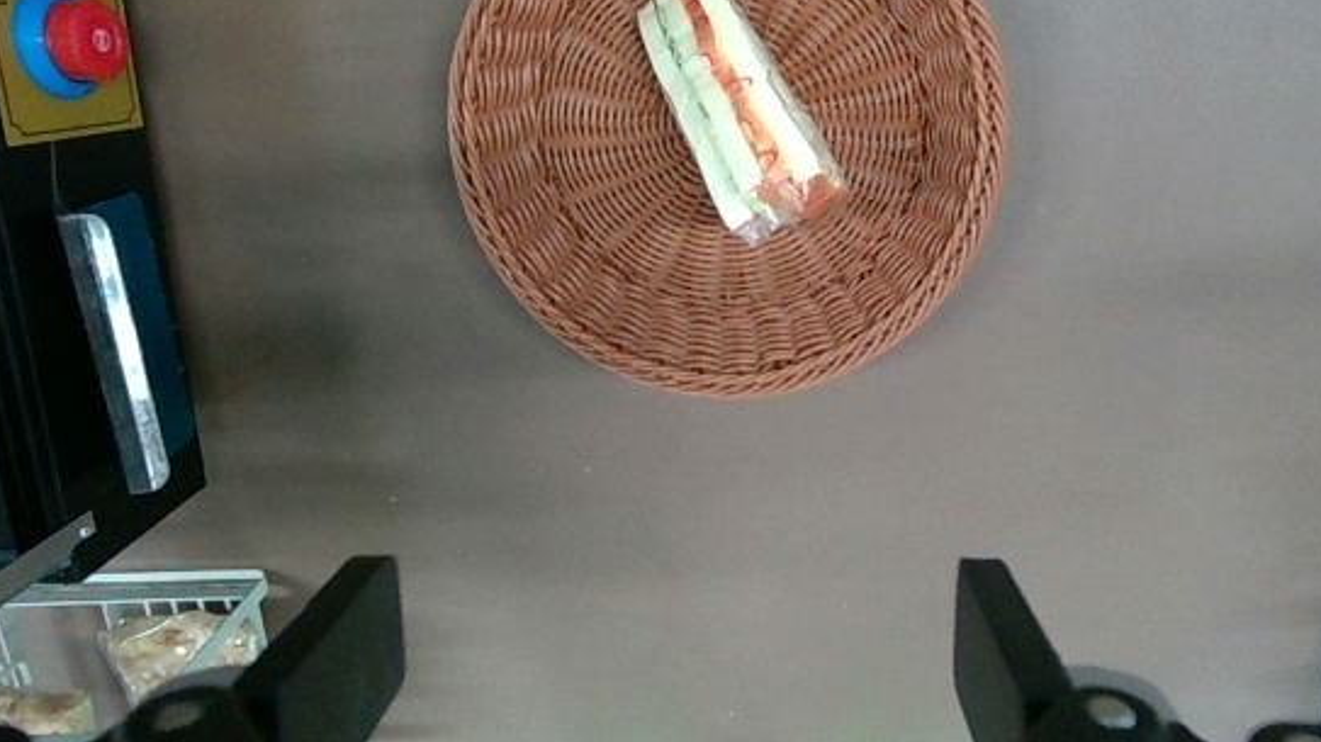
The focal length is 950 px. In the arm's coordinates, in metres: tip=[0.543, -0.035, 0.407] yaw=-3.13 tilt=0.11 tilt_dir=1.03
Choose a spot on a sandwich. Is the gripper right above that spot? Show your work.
Sandwich: at (738, 108)
Going straight down, the gripper lands at: (760, 228)
Offset right in the image ≈ -0.011 m
Offset up in the image ≈ 0.052 m
Image right, in the arm's axes = (cos(yaw), sin(yaw)) = (cos(-3.13), sin(-3.13)) = (-1.000, -0.012)
Image up, in the arm's axes = (-sin(yaw), cos(yaw)) = (0.012, -1.000)
Move = offset right * image right + offset up * image up = -0.011 * (-1.000, -0.012) + 0.052 * (0.012, -1.000) = (0.012, -0.052) m
Target = tip + move = (0.543, -0.035) + (0.012, -0.052) = (0.555, -0.087) m
Distance to move = sqrt(0.012^2 + (-0.052)^2) = 0.053 m
Lined up (within 0.02 m)? 0.053 >= 0.02, so no
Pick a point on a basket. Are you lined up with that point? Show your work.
Basket: at (553, 237)
Going straight down, the gripper lands at: (760, 228)
Offset right in the image ≈ -0.125 m
Offset up in the image ≈ -0.029 m
Image right, in the arm's axes = (cos(yaw), sin(yaw)) = (cos(-3.13), sin(-3.13)) = (-1.000, -0.012)
Image up, in the arm's axes = (-sin(yaw), cos(yaw)) = (0.012, -1.000)
Move = offset right * image right + offset up * image up = -0.125 * (-1.000, -0.012) + (-0.029) * (0.012, -1.000) = (0.125, 0.031) m
Target = tip + move = (0.543, -0.035) + (0.125, 0.031) = (0.668, -0.004) m
Distance to move = sqrt(0.125^2 + 0.031^2) = 0.129 m
Lined up (within 0.02 m)? 0.129 >= 0.02, so no
